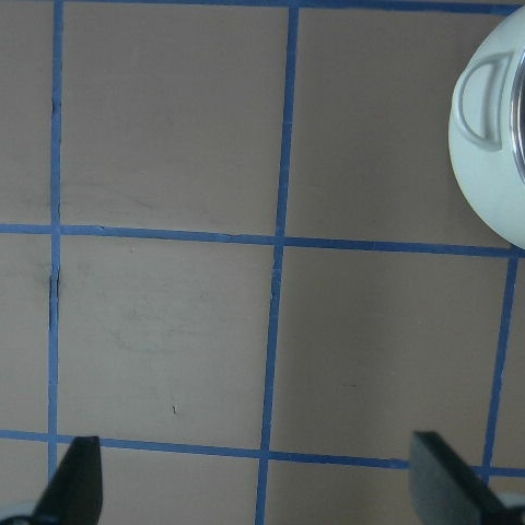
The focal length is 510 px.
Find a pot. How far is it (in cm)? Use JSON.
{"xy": [503, 152], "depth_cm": 39.8}
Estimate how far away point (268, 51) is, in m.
0.510
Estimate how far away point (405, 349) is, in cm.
53.6
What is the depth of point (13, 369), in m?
0.568
